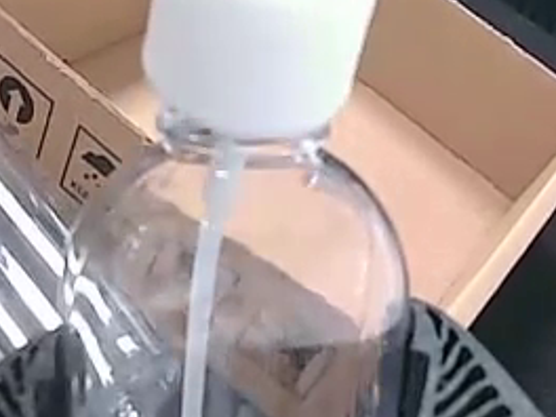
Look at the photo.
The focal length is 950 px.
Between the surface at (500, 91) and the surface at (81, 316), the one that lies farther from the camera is the surface at (500, 91).
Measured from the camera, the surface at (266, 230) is 10.8 centimetres away.
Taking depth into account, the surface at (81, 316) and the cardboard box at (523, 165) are 26.1 centimetres apart.
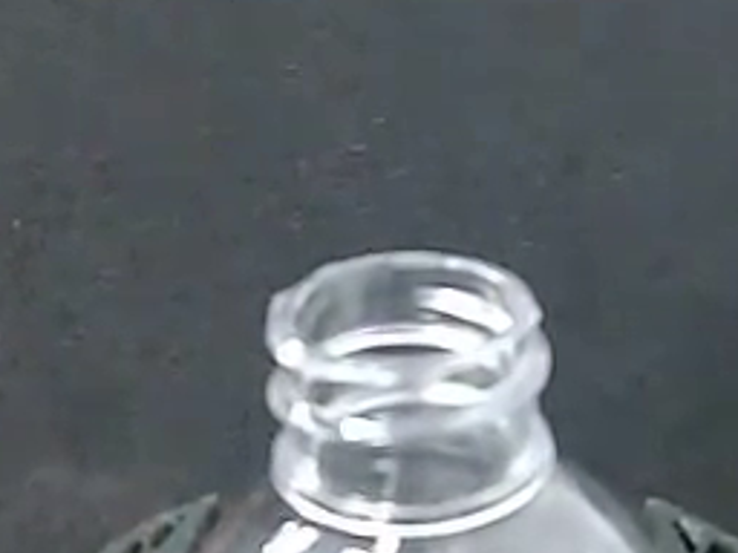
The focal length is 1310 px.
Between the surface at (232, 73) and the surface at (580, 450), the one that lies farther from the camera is the surface at (232, 73).
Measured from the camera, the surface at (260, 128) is 34.3 centimetres away.
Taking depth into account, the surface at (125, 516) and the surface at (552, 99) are 15.2 centimetres apart.
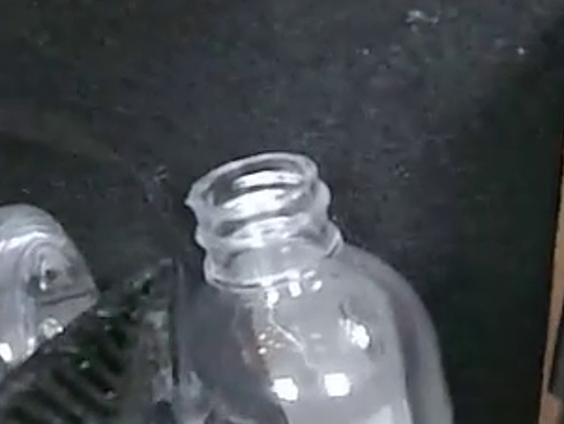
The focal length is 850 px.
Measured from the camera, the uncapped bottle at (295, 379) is 11.9 centimetres away.
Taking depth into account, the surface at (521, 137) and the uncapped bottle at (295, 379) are 5.6 centimetres apart.
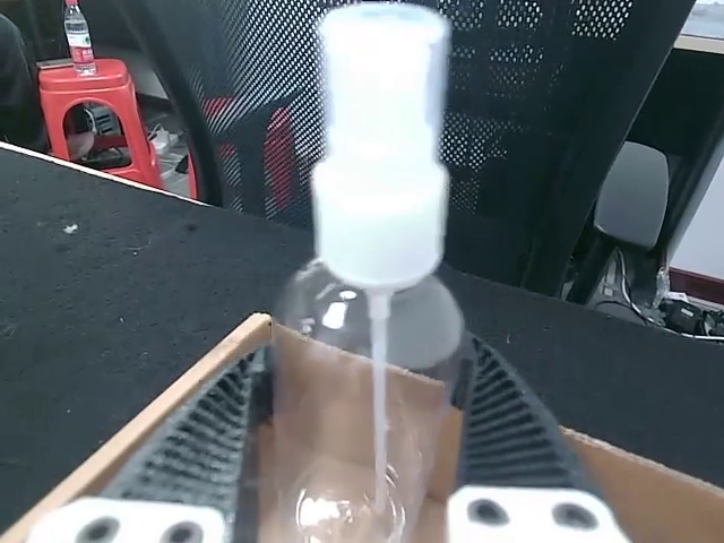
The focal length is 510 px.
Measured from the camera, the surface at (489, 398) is 10.8 centimetres away.
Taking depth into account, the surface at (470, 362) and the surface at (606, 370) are 14.9 centimetres apart.
